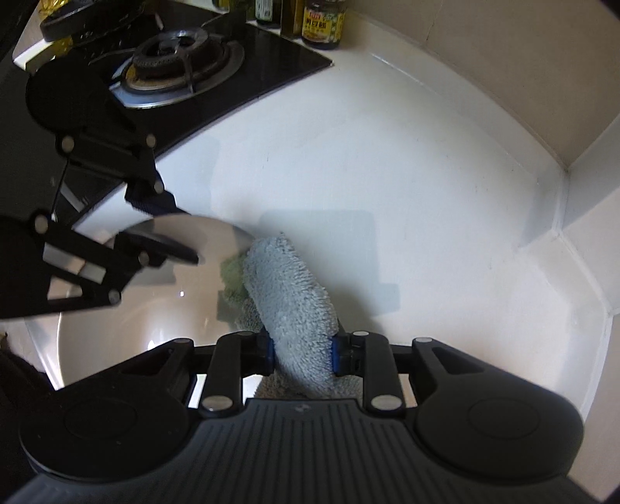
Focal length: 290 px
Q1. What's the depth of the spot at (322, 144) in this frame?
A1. 318mm

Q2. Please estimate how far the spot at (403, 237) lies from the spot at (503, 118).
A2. 321mm

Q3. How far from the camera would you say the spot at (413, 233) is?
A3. 281mm

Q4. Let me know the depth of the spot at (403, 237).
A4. 278mm

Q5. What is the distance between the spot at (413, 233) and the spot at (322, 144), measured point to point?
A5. 145mm

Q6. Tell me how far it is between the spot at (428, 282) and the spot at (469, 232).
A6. 91mm

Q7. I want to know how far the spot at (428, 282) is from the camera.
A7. 261mm

